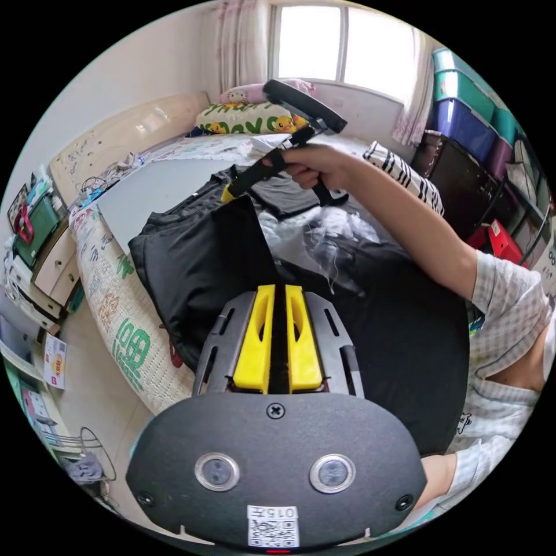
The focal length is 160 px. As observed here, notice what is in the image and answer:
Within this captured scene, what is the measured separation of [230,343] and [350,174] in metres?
0.250

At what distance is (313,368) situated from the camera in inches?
2.56

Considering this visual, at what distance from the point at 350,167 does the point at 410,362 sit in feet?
0.927

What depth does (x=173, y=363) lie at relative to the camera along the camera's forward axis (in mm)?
175

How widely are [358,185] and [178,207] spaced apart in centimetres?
39.5

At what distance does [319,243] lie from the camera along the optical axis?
269 mm

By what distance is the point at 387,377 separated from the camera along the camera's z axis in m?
0.159

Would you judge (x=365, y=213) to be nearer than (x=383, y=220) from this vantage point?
No

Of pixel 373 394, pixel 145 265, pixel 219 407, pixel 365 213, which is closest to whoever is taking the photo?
pixel 219 407

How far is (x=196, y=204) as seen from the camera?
338 millimetres

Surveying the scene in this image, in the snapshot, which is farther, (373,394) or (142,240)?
(142,240)

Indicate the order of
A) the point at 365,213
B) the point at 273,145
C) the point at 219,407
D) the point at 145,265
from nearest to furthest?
the point at 219,407 < the point at 145,265 < the point at 365,213 < the point at 273,145

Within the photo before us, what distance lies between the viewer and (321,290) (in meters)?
0.223

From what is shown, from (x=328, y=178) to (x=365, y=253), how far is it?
0.142 metres

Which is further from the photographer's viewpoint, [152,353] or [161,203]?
[161,203]

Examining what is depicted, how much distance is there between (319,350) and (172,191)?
1.931 ft

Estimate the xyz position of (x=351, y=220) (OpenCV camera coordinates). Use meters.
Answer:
(0.152, -0.131, 0.308)

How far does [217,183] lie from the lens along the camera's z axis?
1.270ft

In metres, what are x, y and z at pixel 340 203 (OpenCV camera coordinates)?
(0.143, -0.188, 0.341)

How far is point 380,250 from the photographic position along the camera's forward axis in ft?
0.874

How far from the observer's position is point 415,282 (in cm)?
23.0

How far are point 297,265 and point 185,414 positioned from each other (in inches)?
8.90

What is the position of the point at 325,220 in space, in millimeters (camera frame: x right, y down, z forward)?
(92, -123, 301)
